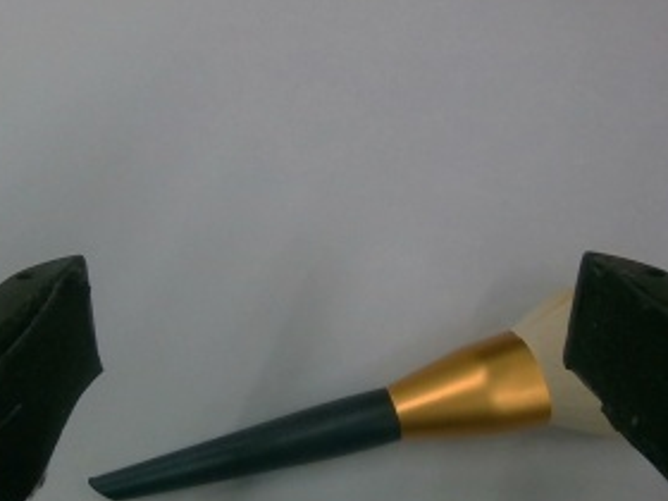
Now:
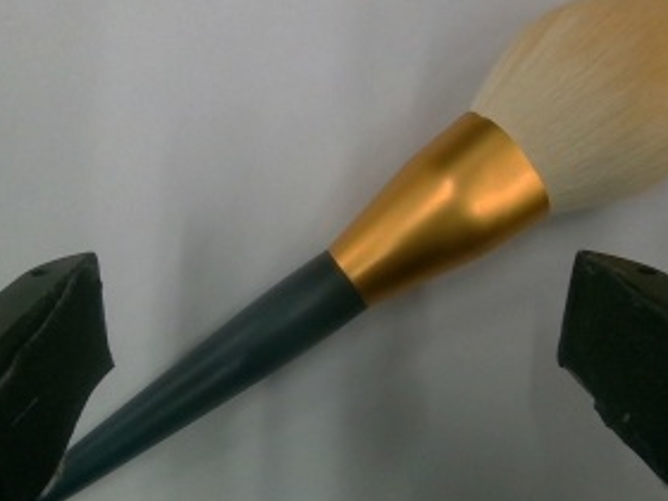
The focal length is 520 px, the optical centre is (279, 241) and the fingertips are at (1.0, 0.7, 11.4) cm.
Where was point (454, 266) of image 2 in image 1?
[472, 436]
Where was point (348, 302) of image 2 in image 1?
[386, 428]
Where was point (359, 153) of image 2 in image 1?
[425, 334]
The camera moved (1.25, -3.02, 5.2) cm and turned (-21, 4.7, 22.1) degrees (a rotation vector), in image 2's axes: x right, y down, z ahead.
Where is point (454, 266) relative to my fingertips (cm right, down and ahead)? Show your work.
Same point in image 1: (472, 436)
Lens distortion: small
With the camera's turn undone = (472, 436) rotated by (21, -4.7, -22.1) degrees = (438, 167)
Parallax in y = 167 - 266 = -99 px
Pixels from centre = 167 - 241 = -74 px
Depth = (focal length * move down - pixels from centre * move ahead) / parallax = (520 * (-3.02) - (-74) * 5.2) / (-99) = (-1570.4 - (-384.8)) / (-99) = -1185.6 / (-99) = 12.0 cm
Right of the camera = (x - centre x) * depth / focal length = (454 - 279) * 12.0 / 520 = 4.0 cm
Down from the camera = (y - centre y) * depth / focal length = (266 - 241) * 12.0 / 520 = 0.6 cm
From the fingertips = (right, down, depth) - fingertips = (4.0, 0.6, 12.0) - (1.0, 0.7, 11.4) = (3.0, -0.1, 0.6) cm
Is that point where the fingertips would close? maybe
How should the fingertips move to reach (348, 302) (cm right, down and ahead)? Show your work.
Same point in image 1: (386, 428)
Lens distortion: small
With the camera's turn undone = (386, 428) rotated by (21, -4.7, -22.1) degrees = (362, 191)
Parallax in y = 191 - 302 = -111 px
Pixels from centre = 191 - 241 = -50 px
Depth = (focal length * move down - pixels from centre * move ahead) / parallax = (520 * (-3.02) - (-50) * 5.2) / (-111) = (-1570.4 - (-260)) / (-111) = -1310.4 / (-111) = 11.8 cm
Right of the camera = (x - centre x) * depth / focal length = (348 - 279) * 11.8 / 520 = 1.6 cm
Down from the camera = (y - centre y) * depth / focal length = (302 - 241) * 11.8 / 520 = 1.4 cm
From the fingertips = (right, down, depth) - fingertips = (1.6, 1.4, 11.8) - (1.0, 0.7, 11.4) = (0.6, 0.7, 0.4) cm
Is that point where the fingertips would close? yes
